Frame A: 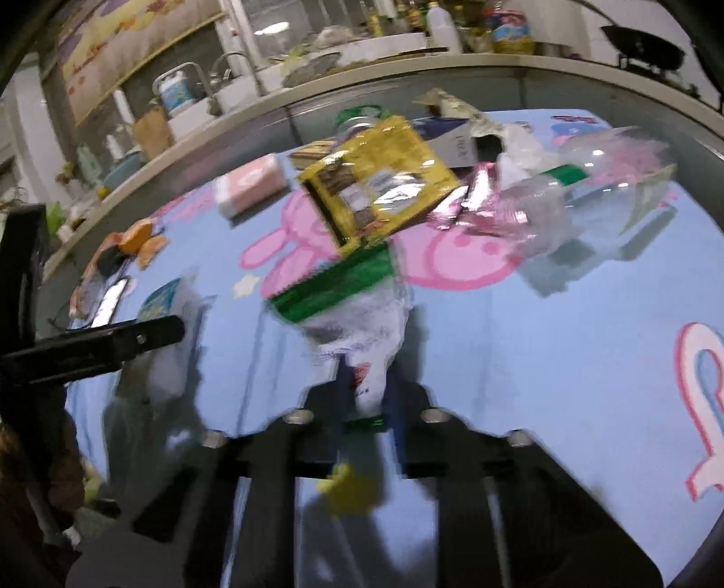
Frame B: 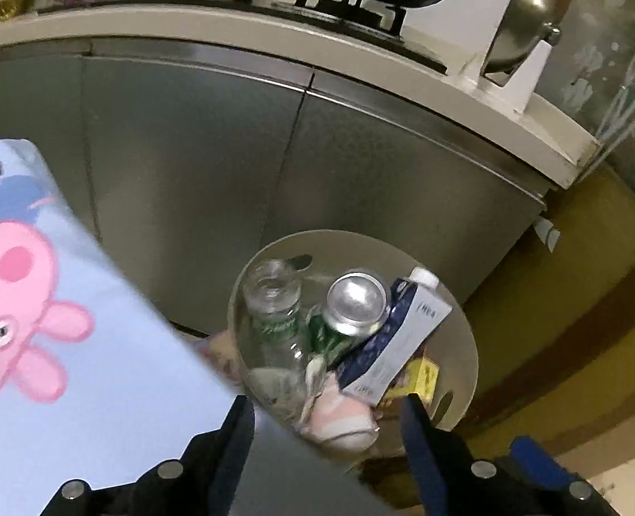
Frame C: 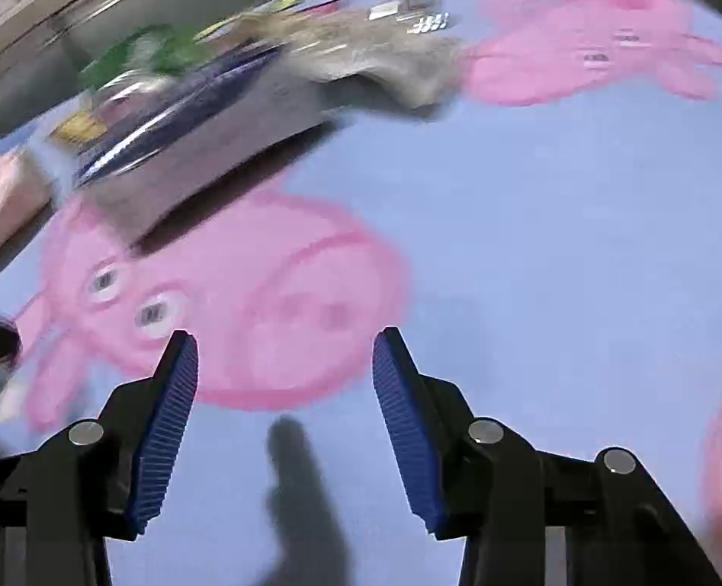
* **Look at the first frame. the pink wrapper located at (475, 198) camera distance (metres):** 0.174
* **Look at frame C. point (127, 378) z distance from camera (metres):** 0.175
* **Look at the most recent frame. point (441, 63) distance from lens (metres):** 0.193
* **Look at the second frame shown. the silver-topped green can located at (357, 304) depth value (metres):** 0.286
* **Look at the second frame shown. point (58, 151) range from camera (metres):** 0.518
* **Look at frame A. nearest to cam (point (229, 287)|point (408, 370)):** point (408, 370)
